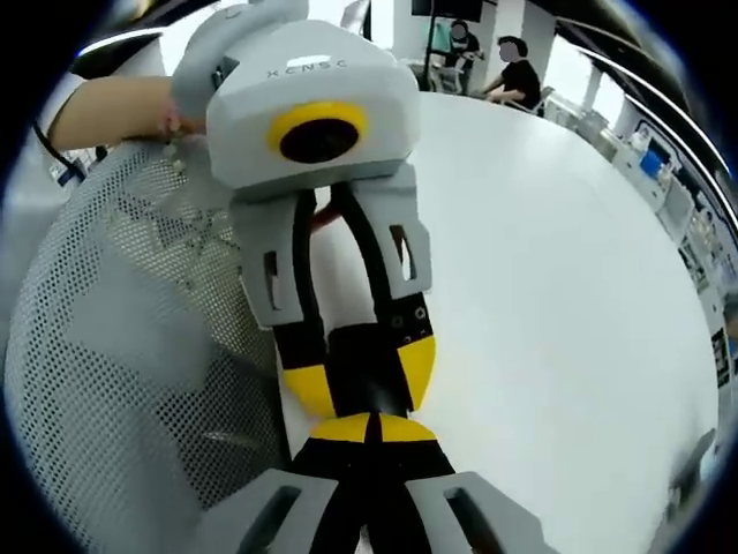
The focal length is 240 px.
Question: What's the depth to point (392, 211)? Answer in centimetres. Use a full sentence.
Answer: The photo places point (392, 211) at a depth of 9.9 cm.

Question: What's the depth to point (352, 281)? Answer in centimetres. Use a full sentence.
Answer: The photo places point (352, 281) at a depth of 18.4 cm.

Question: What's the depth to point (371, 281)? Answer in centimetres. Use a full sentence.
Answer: The photo places point (371, 281) at a depth of 11.8 cm.

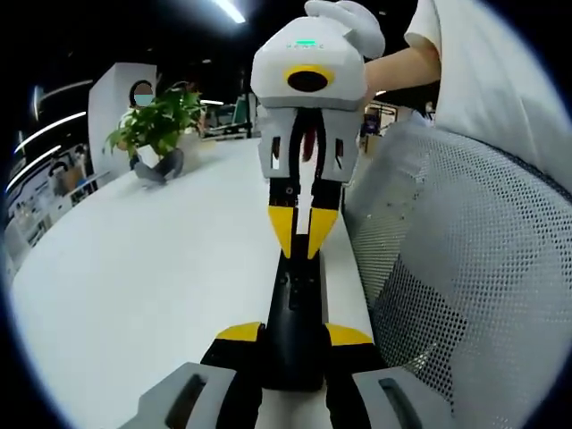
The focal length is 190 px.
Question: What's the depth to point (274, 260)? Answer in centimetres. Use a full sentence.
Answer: The photo places point (274, 260) at a depth of 18.9 cm.

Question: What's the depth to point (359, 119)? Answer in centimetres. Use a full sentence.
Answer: The photo places point (359, 119) at a depth of 12.4 cm.

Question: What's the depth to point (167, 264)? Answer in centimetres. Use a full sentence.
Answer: The photo places point (167, 264) at a depth of 17.6 cm.

